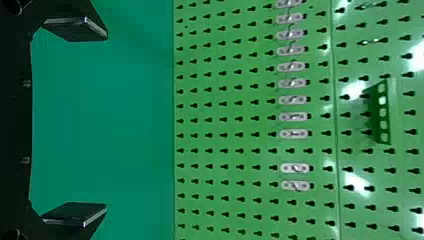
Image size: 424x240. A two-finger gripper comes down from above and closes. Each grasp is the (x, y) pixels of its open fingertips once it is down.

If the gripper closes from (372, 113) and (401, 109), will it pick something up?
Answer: Yes

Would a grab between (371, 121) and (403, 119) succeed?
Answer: Yes

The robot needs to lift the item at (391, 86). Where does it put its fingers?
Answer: [[370, 120], [404, 104]]

